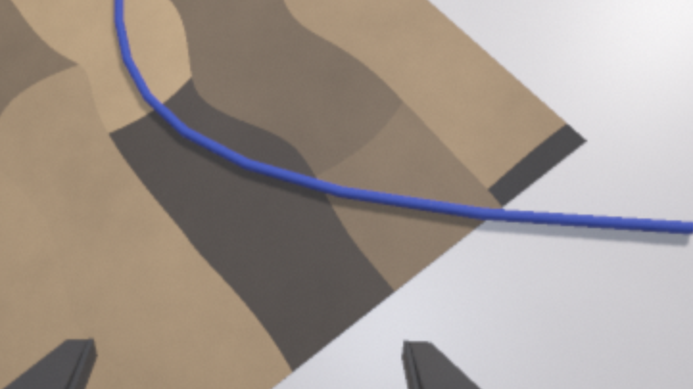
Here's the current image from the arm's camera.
nearest to cam (the spot at x=517, y=46|the spot at x=686, y=351):
The spot at x=686, y=351.
range to the spot at x=252, y=326:
25.0 cm.
the spot at x=156, y=311 distance to camera:
25.9 cm.
viewer distance to the spot at x=423, y=269:
24.9 cm.
